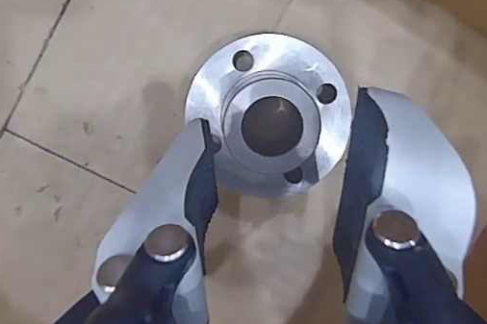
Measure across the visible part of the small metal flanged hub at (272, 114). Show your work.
Real size ≈ 5.4 cm
Opposite edges: (234, 42), (310, 186)
Size in pixels = √((310 − 234)² + (186 − 42)²) = 163 px
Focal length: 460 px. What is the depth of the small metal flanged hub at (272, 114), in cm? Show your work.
Depth = focal length × real size / size in pixels = 460 × 5.4 / 163 = 15.2 cm
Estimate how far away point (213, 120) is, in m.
0.154
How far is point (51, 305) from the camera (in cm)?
16.8
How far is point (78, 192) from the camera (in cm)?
16.1
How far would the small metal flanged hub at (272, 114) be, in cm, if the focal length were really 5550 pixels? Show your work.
Depth = focal length × real size / size in pixels = 5550 × 5.4 / 163 = 183.9 cm
